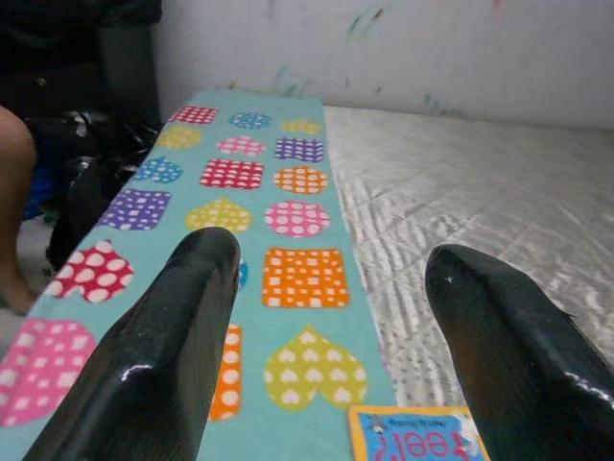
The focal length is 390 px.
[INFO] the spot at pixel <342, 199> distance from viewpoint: 82.4cm
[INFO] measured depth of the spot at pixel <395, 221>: 77.5cm
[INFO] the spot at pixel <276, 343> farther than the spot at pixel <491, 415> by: 42.7cm
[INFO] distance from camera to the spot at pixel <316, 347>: 50.2cm
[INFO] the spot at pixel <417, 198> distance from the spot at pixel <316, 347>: 47.7cm
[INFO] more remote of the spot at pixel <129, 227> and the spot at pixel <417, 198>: The spot at pixel <417, 198>
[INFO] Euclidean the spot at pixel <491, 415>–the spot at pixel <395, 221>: 71.6cm
